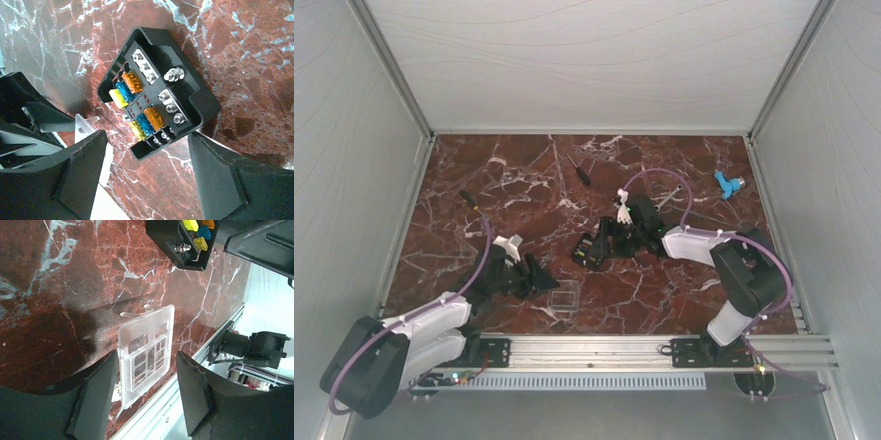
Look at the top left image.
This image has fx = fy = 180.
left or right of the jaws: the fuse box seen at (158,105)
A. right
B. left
A
